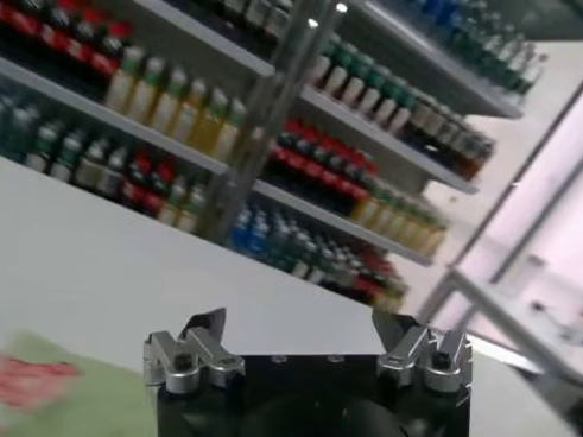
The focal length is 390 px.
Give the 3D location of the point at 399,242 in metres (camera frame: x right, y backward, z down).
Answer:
(0.446, -1.645, 0.102)

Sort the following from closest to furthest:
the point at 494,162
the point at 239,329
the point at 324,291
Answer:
the point at 239,329
the point at 324,291
the point at 494,162

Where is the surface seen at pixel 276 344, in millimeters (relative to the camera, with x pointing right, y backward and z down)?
(-18, -427, 139)

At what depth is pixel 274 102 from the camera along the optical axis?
3.988 feet

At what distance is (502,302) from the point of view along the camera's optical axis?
4.573ft

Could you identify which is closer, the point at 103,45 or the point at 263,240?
the point at 103,45

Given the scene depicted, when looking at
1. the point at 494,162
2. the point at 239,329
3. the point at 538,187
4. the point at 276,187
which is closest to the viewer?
the point at 239,329

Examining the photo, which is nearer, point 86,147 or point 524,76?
point 86,147

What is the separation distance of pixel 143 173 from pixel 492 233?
2173 mm

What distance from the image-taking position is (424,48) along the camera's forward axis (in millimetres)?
1396

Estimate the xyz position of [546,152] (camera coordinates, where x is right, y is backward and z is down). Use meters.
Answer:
(1.505, -2.366, -0.388)

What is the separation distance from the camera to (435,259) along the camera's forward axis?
1708 millimetres

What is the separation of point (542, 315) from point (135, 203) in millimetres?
1583

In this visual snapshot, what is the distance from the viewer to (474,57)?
149.4cm

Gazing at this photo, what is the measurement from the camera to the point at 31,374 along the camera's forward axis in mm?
246

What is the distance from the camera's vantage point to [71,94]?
1126 mm

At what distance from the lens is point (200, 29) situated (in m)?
1.168

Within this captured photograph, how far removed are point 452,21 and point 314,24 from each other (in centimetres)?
57.5

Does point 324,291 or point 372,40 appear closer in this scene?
point 324,291

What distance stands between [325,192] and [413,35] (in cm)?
62.3

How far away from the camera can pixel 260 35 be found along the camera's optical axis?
1.275 meters

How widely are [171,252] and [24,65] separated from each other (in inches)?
39.28

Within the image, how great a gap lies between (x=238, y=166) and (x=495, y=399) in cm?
94.9
